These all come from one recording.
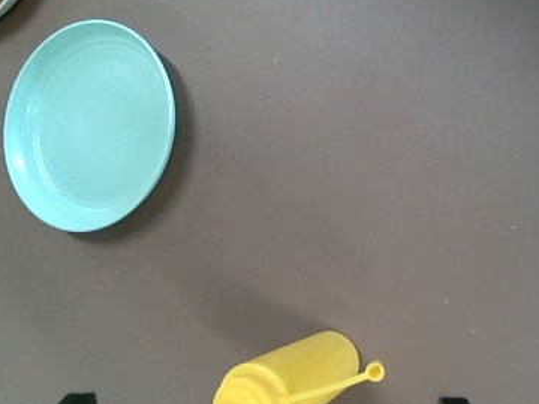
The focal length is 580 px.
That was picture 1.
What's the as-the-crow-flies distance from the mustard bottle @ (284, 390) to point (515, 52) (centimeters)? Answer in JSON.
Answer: {"estimate_cm": 28.7}
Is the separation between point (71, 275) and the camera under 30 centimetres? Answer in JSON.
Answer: {"estimate": false}
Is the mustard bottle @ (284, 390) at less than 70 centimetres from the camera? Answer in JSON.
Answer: {"estimate": true}
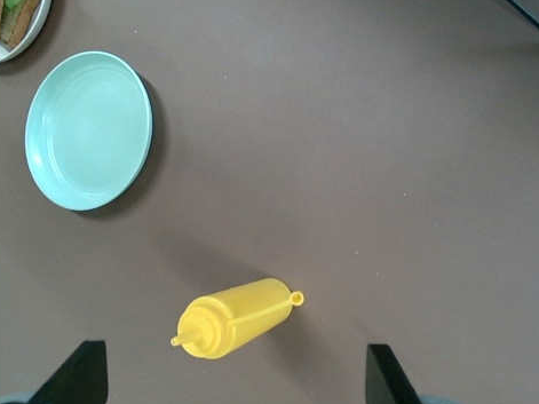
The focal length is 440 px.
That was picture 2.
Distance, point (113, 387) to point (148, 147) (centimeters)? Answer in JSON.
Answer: {"estimate_cm": 29.5}
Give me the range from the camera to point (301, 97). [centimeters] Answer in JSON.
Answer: {"estimate_cm": 46.6}
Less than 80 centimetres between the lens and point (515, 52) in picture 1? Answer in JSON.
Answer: {"estimate": true}
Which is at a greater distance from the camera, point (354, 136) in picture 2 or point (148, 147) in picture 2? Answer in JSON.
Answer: {"estimate": "point (148, 147) in picture 2"}
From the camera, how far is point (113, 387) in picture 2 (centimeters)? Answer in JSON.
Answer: {"estimate_cm": 54.0}
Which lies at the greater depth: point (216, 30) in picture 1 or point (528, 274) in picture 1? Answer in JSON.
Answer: {"estimate": "point (216, 30) in picture 1"}
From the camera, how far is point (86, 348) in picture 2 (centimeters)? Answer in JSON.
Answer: {"estimate_cm": 14.3}
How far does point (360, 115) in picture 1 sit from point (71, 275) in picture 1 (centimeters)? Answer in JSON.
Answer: {"estimate_cm": 32.3}
